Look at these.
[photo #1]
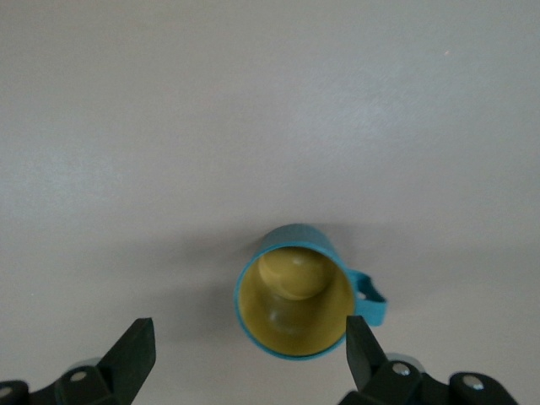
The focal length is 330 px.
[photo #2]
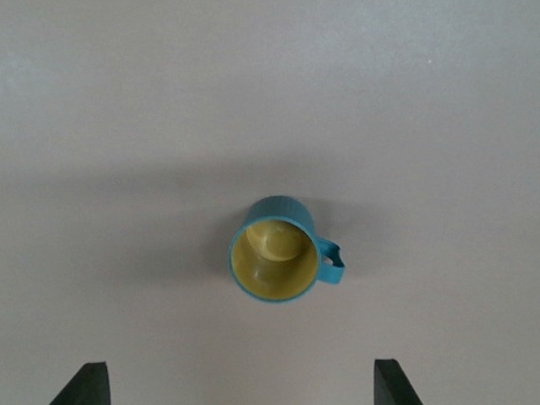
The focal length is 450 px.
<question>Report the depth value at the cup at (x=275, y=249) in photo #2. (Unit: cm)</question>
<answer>49.4 cm.</answer>
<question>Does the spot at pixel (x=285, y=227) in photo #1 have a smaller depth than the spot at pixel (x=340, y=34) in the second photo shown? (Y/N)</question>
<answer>Y.</answer>
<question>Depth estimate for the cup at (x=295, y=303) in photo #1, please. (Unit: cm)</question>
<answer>29.9 cm.</answer>
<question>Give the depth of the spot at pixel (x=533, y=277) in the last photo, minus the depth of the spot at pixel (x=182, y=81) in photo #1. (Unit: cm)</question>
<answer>18.3 cm.</answer>
